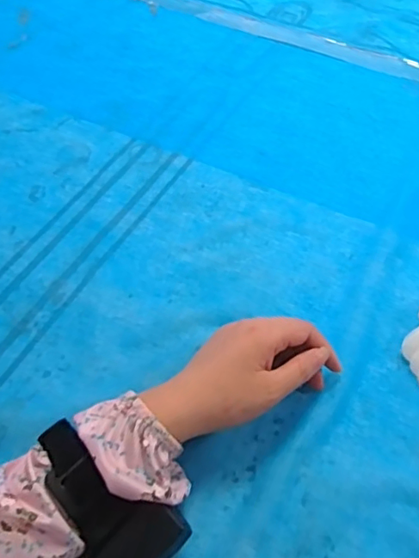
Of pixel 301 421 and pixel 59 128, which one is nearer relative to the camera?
pixel 301 421

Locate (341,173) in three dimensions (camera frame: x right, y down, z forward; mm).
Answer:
(148, -119, 563)

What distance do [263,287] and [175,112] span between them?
0.274 metres

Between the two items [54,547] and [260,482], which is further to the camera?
[260,482]

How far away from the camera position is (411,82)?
64.5 cm

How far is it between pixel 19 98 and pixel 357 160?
42.7 centimetres

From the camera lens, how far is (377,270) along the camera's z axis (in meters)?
0.485

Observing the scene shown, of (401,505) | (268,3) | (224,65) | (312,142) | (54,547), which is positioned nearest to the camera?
(54,547)

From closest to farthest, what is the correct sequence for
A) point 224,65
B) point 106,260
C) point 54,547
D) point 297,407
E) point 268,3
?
point 54,547 < point 297,407 < point 106,260 < point 224,65 < point 268,3

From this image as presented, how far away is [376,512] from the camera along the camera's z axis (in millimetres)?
386

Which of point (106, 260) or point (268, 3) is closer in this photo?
point (106, 260)

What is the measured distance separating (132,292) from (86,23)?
49.0cm

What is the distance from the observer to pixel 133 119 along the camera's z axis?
2.054 feet

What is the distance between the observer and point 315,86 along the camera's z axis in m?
0.650

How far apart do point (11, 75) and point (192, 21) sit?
0.892ft

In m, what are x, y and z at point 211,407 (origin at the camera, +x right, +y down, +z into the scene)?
(0.003, 0.083, 0.374)

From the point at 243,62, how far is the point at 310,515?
1.808 feet

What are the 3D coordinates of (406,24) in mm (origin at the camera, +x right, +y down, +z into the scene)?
(303, -392, 733)

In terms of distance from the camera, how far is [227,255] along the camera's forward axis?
20.05 inches

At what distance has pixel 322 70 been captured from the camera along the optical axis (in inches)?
26.28

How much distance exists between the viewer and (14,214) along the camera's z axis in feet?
1.814

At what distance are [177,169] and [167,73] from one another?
18.6 cm

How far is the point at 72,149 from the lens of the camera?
60.6 cm
